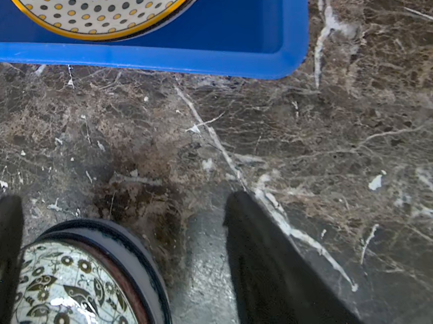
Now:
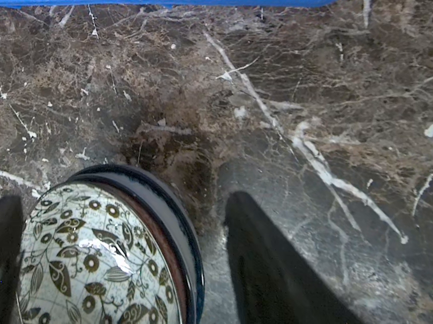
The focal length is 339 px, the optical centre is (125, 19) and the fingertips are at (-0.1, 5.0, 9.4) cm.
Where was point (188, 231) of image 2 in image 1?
[158, 286]
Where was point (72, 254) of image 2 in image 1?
[42, 313]
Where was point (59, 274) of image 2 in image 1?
out of view
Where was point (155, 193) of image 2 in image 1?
[126, 248]
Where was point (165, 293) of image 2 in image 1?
out of view
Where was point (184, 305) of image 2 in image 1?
out of view
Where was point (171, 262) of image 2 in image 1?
[142, 320]
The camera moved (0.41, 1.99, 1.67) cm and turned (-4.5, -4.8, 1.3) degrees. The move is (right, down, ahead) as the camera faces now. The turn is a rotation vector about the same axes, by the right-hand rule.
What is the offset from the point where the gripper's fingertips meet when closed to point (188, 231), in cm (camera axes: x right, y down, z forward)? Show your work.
Match in image 1: (158, 286)
Lens distortion: small, but non-square pixels can throw off triangulation
Depth ≈ 20.9 cm
Right of the camera ≈ 3.9 cm
Down from the camera ≈ 12.3 cm
Offset = (right, down, depth) − fingertips = (3.9, 12.3, 20.9) − (-0.1, 5.0, 9.4) = (4.0, 7.3, 11.5) cm
Would the fingertips close on that exact spot? no
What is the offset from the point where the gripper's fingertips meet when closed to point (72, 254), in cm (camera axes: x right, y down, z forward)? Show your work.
Match in image 1: (42, 313)
Lens distortion: small, but non-square pixels can throw off triangulation
Depth ≈ 24.5 cm
Right of the camera ≈ -3.9 cm
Down from the camera ≈ 16.0 cm
Offset = (right, down, depth) − fingertips = (-3.9, 16.0, 24.5) − (-0.1, 5.0, 9.4) = (-3.8, 11.0, 15.1) cm
Would the fingertips close on that exact spot? no
